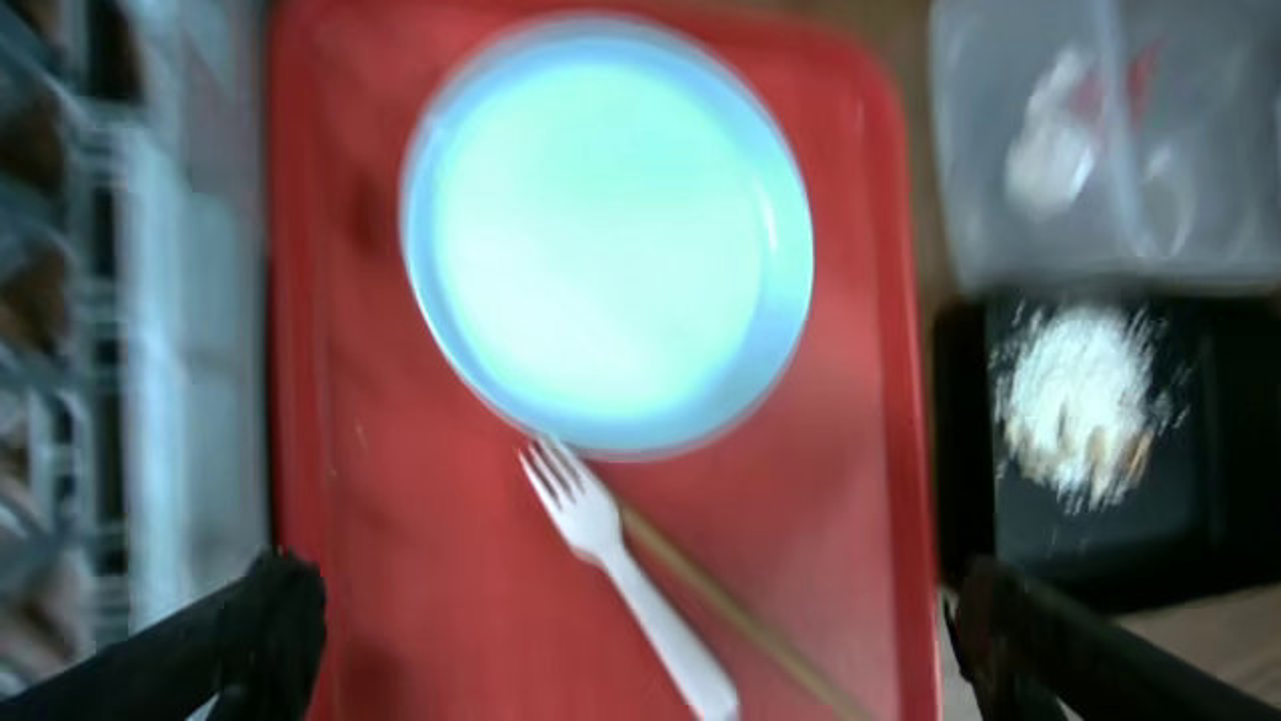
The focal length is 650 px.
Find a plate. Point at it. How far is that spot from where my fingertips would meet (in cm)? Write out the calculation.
Where the fingertips would meet: pixel (635, 592), depth: about 9.5 cm
Plate: pixel (605, 231), depth: about 29.3 cm
Ahead = object depth - fingertip depth = 29.3 - 9.5 = 19.8 cm
Right of the fingertips: about -1.6 cm
Down from the fingertips: about -9.3 cm
Straight-line distance = sqrt(ahead^2 + right^2 + down^2) = sqrt(19.8^2 + (-1.6)^2 + (-9.3)^2) = 21.9 cm
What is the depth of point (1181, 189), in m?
0.440
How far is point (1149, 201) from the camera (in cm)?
43.0
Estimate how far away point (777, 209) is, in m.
0.318
